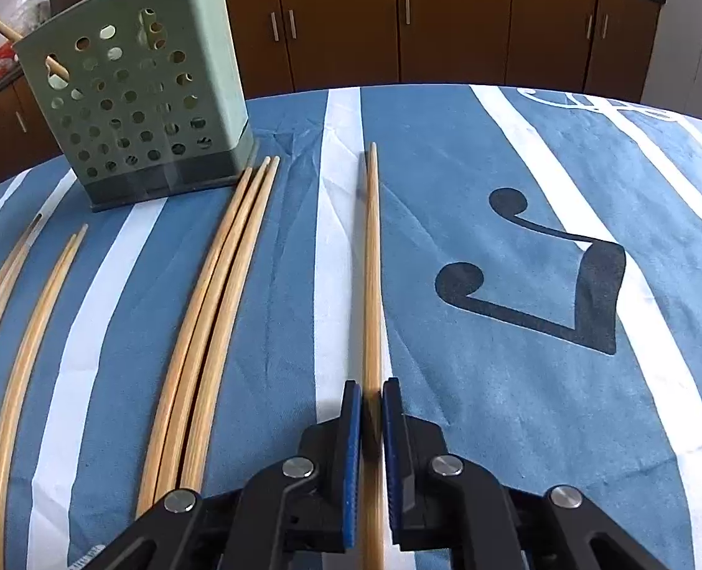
<question>From where this photo was taken, how far away is point <232, 228>? Round it.</question>
<answer>19 cm</answer>
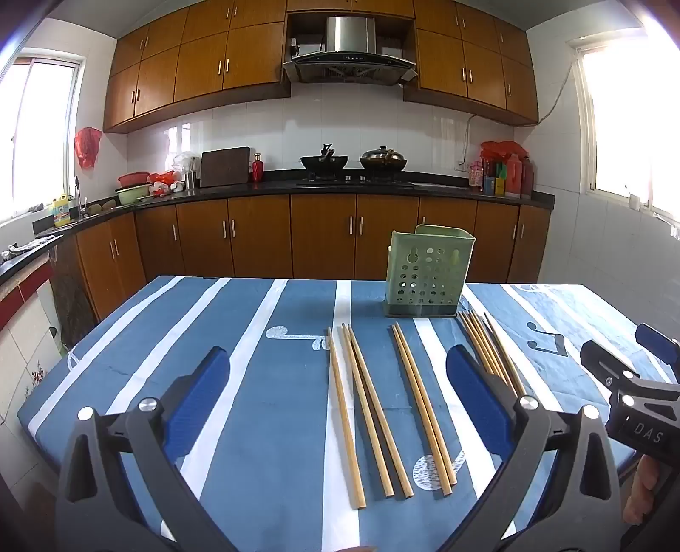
<question>From where this photo was taken, how far away is point <364, 261>? Round it.</question>
<answer>161 cm</answer>
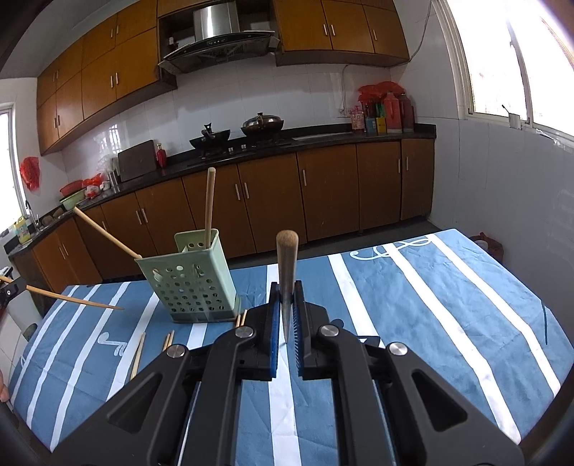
<question>From where this photo was taken, how far away is point <223, 297>? Round it.</question>
<answer>32 cm</answer>
